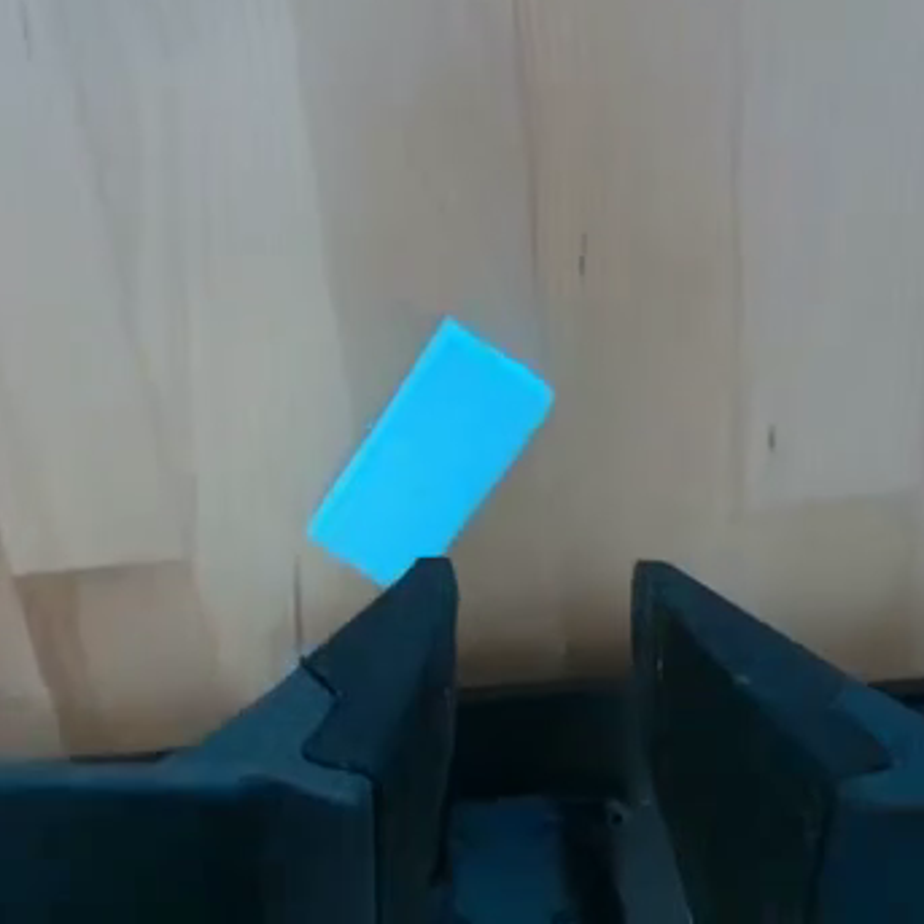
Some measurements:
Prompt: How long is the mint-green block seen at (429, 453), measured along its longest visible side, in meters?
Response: About 0.064 m, I think.

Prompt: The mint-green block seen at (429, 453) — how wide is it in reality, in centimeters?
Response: Approximately 3.2 cm.

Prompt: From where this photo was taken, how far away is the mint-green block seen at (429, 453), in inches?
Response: 8.2 in, roughly.

